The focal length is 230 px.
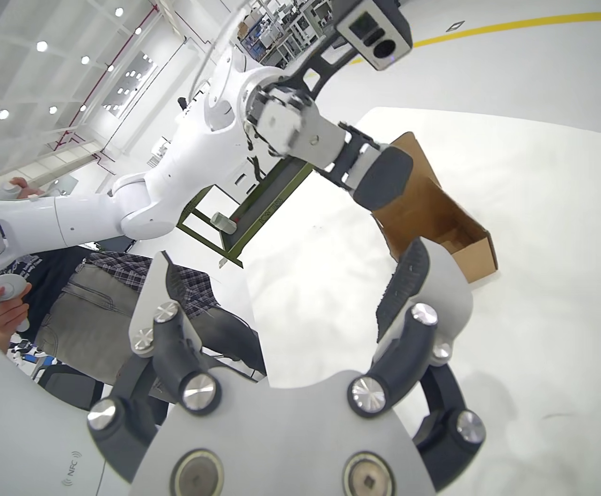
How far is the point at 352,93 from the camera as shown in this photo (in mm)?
2705

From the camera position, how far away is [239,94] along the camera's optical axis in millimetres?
242

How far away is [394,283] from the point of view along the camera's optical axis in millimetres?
91

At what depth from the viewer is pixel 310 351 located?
0.38 meters

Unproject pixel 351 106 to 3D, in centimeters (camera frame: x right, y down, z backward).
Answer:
(68.2, -151.4, -252.9)

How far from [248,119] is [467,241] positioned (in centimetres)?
30.9

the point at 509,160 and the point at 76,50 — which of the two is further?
the point at 76,50

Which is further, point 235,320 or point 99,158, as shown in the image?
point 99,158

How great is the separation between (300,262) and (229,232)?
905 millimetres

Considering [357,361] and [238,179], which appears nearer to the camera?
[357,361]

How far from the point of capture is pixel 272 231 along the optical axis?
680 millimetres

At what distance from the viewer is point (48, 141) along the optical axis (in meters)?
4.82

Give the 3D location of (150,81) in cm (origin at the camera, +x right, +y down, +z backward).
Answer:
(-345.7, -381.5, -523.9)

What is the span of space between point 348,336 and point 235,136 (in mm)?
331

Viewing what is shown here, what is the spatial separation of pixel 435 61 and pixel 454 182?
235.1 cm

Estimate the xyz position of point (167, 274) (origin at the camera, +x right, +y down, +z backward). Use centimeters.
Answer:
(-5.5, 1.6, -9.8)

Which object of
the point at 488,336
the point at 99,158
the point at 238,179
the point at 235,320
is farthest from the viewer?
the point at 99,158

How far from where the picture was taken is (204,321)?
821 mm

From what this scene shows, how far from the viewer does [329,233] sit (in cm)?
49.3

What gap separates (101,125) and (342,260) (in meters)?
7.43

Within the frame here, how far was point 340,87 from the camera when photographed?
3.10 m

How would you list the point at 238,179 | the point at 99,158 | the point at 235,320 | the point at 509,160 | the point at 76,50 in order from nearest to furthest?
1. the point at 509,160
2. the point at 235,320
3. the point at 238,179
4. the point at 76,50
5. the point at 99,158

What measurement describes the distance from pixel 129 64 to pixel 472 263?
7.60 m
